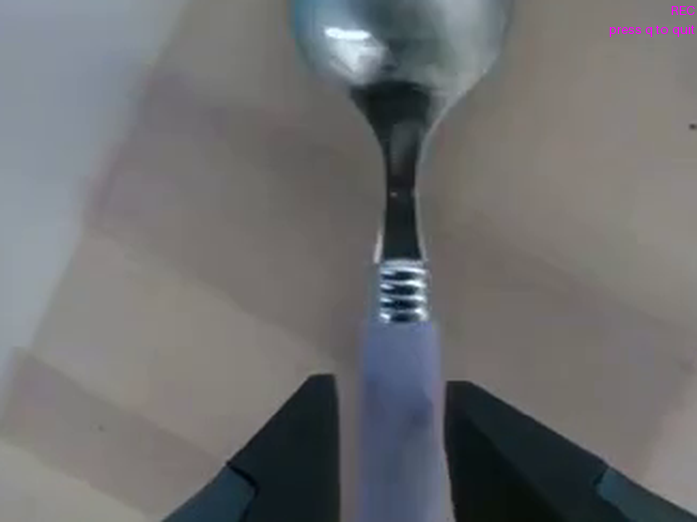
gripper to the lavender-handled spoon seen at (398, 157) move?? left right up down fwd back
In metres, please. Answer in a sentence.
The fingertips need to go 0.002 metres to the left, 0.036 metres up and 0.015 metres forward.
